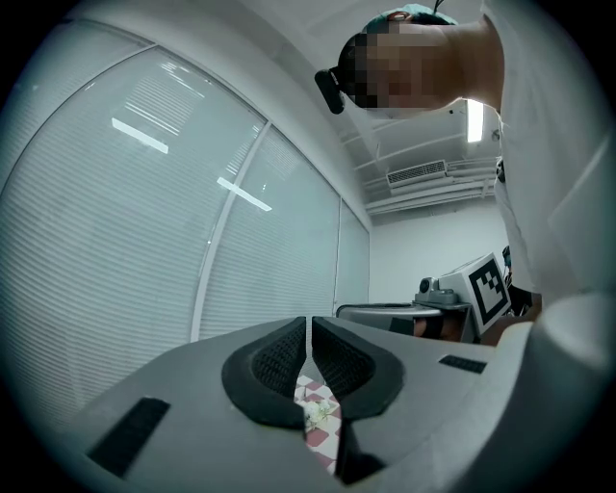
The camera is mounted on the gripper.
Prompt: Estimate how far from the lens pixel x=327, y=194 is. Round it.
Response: 139cm

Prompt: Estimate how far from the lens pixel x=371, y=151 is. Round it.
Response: 193cm

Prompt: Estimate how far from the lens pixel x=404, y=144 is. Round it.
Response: 170cm

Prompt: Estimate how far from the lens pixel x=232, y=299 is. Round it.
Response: 62cm

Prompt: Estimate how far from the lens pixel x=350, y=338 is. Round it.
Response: 7cm

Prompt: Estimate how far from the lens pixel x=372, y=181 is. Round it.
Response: 241cm

